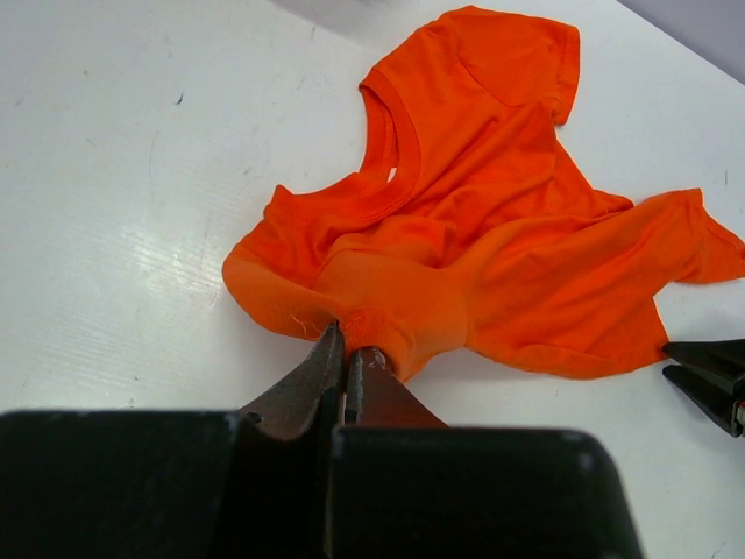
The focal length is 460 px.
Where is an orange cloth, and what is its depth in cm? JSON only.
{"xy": [487, 249], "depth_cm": 40.6}
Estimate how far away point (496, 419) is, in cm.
42.0
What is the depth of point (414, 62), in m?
0.449
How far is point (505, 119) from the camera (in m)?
0.473
